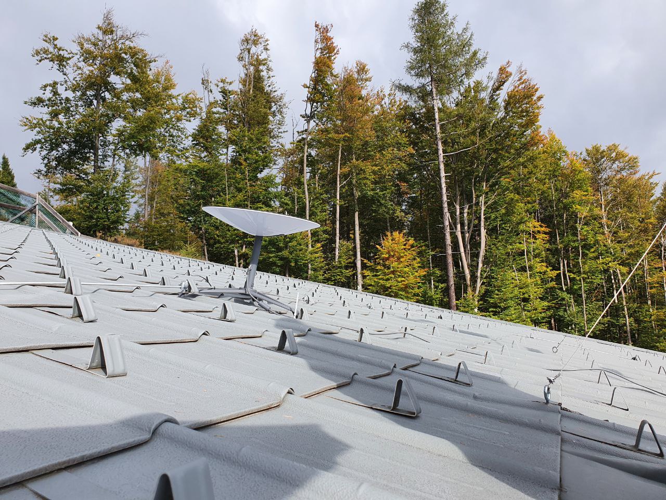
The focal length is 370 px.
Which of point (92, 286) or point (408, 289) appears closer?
point (92, 286)

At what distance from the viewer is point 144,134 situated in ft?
76.1

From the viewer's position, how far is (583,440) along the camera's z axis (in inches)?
54.9

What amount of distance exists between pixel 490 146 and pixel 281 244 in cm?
1211

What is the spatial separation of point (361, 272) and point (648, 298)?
18.9 metres

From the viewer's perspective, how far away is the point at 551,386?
253 centimetres

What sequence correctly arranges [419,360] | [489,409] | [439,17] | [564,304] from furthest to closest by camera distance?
1. [564,304]
2. [439,17]
3. [419,360]
4. [489,409]

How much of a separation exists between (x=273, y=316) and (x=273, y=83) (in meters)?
24.3

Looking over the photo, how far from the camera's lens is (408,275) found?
62.5 ft

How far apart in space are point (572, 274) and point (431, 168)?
11.7 metres

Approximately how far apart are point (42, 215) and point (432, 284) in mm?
18440

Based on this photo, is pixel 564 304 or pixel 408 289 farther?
pixel 564 304

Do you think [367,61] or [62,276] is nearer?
[62,276]

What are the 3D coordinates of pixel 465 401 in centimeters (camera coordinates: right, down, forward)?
(60, 68, 165)

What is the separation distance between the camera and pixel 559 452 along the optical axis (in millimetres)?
1140

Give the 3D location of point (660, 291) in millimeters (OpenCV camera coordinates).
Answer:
(19448, 2456, 21703)

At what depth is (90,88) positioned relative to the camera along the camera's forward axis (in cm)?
2238

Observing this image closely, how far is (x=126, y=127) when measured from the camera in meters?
22.8

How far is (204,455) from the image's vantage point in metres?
0.68

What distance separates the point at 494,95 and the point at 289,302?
17.3m

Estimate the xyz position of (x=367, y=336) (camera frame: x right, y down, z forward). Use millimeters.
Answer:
(279, 710, 2996)

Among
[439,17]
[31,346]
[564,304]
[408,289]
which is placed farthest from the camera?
[564,304]

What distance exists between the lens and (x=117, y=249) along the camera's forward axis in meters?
8.61
